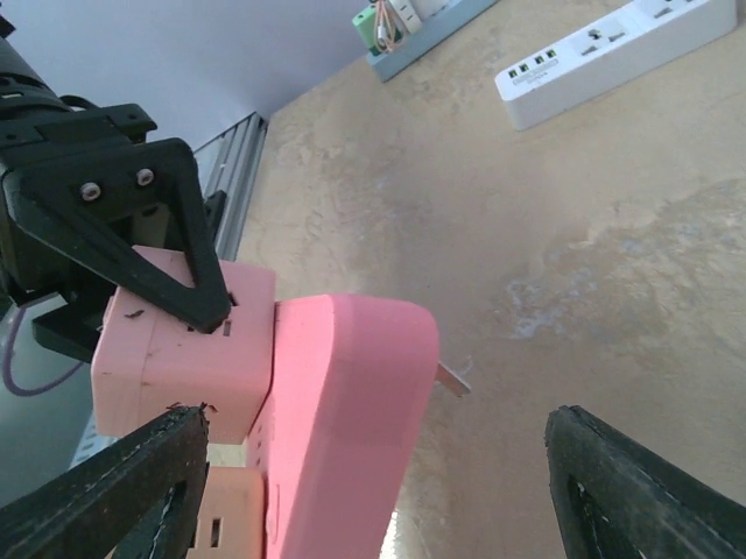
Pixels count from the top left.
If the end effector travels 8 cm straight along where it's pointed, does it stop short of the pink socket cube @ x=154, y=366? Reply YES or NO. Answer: NO
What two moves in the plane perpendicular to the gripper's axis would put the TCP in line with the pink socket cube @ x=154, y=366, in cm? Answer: The gripper should go 7.5 cm to the left and 2.2 cm down.
